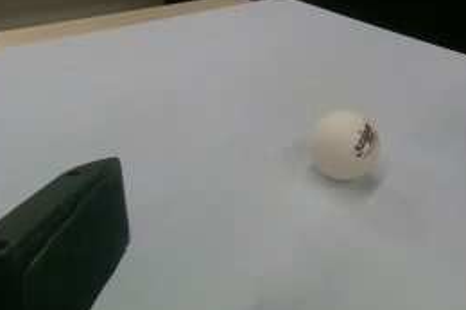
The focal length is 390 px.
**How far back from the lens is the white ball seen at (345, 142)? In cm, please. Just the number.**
20.3

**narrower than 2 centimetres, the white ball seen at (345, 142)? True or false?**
false

